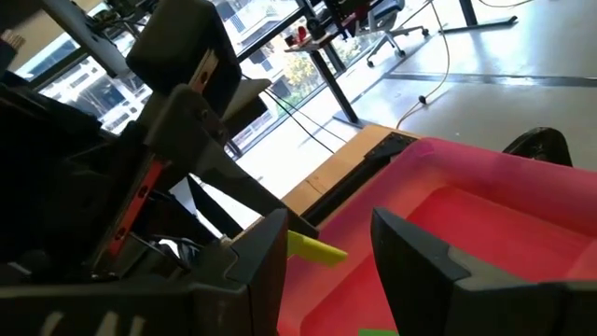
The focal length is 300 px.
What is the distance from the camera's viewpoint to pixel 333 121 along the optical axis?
3002 mm

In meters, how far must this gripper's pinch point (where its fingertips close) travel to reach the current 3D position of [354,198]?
0.228

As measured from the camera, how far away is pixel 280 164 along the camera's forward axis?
293.1 cm

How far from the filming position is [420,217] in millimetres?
345

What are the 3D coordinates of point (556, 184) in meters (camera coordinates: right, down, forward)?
(0.190, 0.011, 0.227)

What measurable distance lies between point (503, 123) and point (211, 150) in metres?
1.956

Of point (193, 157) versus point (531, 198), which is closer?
point (193, 157)

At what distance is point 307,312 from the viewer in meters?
0.334

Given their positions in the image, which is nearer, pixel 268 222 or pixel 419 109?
pixel 268 222

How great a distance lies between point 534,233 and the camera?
261 mm

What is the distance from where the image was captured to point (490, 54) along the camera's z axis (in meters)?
2.333

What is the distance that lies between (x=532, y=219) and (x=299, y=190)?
1.063ft

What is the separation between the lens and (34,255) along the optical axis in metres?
0.123

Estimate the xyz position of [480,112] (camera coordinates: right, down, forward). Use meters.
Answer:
(1.101, -0.355, 1.885)

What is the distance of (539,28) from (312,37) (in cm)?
169.1

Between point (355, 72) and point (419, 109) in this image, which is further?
point (355, 72)

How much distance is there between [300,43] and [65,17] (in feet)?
6.615

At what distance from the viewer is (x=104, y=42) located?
0.634 metres

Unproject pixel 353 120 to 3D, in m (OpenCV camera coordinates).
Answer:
(0.437, -0.441, 2.767)

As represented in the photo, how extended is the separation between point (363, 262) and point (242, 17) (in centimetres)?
316.6

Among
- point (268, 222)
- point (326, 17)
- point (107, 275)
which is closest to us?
point (268, 222)

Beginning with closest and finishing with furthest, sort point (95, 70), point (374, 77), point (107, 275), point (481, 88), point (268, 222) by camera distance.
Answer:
1. point (268, 222)
2. point (107, 275)
3. point (481, 88)
4. point (95, 70)
5. point (374, 77)

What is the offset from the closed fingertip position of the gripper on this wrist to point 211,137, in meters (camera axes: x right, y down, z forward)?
(-0.057, -0.034, 0.042)

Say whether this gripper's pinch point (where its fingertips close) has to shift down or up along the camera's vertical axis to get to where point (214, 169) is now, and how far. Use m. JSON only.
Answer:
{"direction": "up", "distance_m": 0.018}

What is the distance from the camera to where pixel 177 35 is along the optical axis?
13.9cm

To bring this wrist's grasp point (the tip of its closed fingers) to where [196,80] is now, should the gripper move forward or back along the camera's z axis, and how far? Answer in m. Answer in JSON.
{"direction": "forward", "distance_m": 0.039}

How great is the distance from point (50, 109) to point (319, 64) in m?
2.595
